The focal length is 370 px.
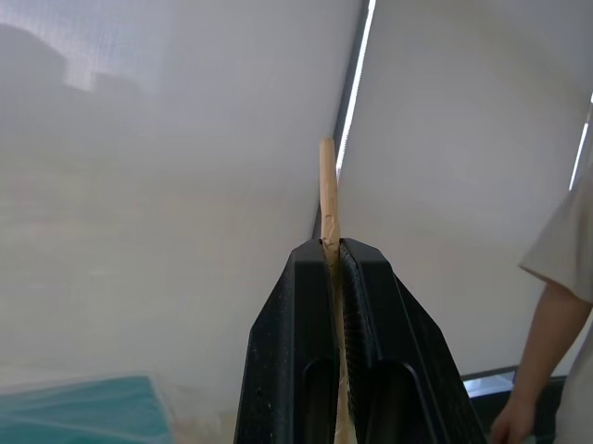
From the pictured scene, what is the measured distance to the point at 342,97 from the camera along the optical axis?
90.7 cm

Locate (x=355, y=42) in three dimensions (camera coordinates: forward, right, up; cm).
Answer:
(89.7, 14.6, 45.4)

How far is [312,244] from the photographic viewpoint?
0.10 metres

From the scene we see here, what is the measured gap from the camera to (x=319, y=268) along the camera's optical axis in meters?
0.07

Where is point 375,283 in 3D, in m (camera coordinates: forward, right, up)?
(0.071, 0.015, -0.012)

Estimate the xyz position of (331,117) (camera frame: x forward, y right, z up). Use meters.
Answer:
(0.903, 0.086, 0.265)

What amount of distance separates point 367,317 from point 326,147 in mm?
72

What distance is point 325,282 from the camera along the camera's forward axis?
0.07 metres

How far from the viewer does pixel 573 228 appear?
666mm

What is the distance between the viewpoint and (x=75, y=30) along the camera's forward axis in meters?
0.61

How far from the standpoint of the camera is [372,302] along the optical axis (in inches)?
2.65

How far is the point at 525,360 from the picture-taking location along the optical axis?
0.75 meters

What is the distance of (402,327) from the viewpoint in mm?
64
